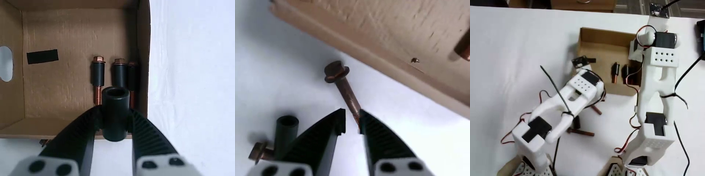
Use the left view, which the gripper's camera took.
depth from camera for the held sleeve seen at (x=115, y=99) Its depth is about 5 inches.
